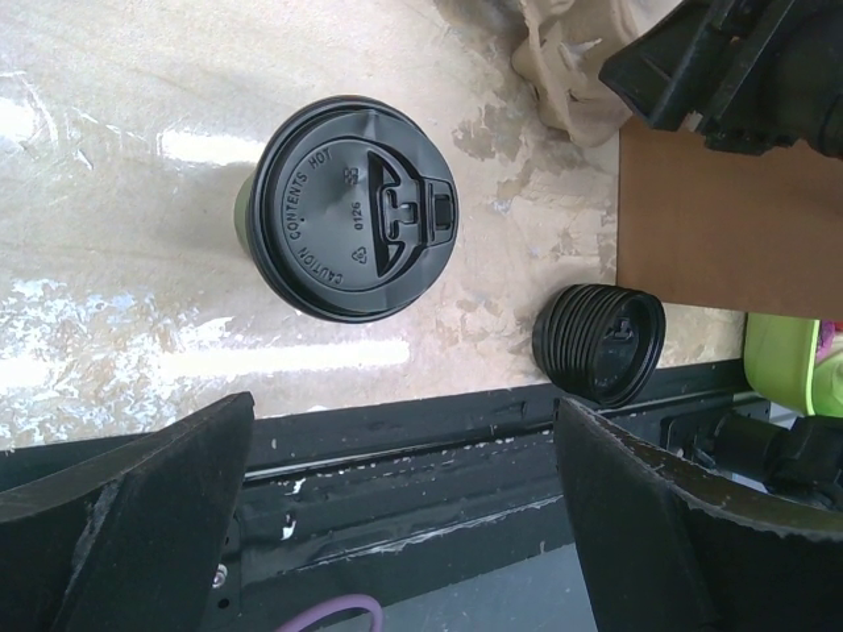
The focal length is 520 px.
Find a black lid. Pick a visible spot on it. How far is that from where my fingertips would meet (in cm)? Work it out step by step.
Where the fingertips would meet: pixel (401, 405), depth ≈ 14.8 cm
Black lid: pixel (352, 231), depth ≈ 20.1 cm
Ahead = object depth − fingertip depth = 20.1 − 14.8 = 5.3 cm
Right of the fingertips ≈ -2.2 cm
Down from the fingertips ≈ -5.9 cm
Distance = √(ahead² + right² + down²) = √(5.3² + (-2.2)² + (-5.9)²) = 8.2 cm
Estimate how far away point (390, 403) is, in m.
0.357
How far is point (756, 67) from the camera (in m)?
0.237
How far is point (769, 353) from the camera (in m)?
0.544
